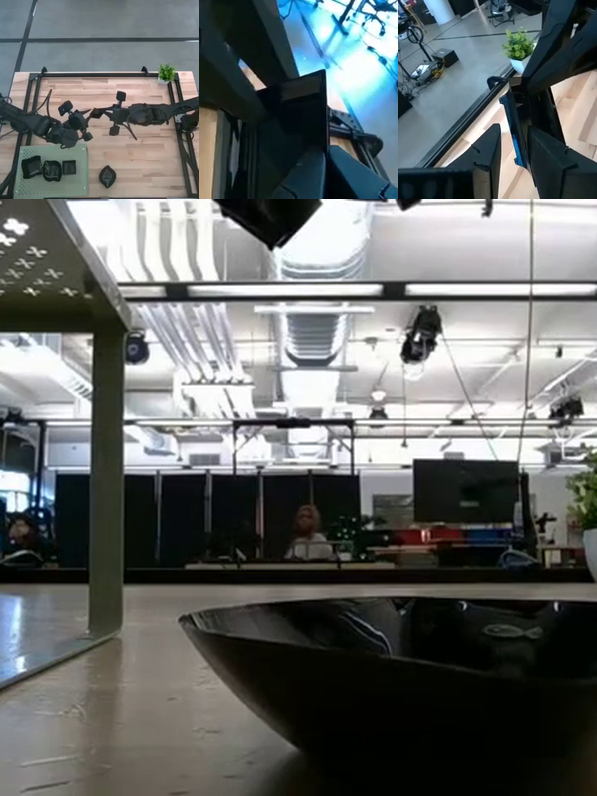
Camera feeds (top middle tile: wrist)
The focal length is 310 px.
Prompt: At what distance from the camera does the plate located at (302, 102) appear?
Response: It's 4.6in away.

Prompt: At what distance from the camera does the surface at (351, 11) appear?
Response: It's 197.6in away.

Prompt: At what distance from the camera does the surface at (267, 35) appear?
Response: It's 5.3in away.

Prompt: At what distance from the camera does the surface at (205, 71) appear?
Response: It's 4.8in away.

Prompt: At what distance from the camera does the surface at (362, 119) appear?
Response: It's 107.6in away.

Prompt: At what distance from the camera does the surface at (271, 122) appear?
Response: It's 4.9in away.

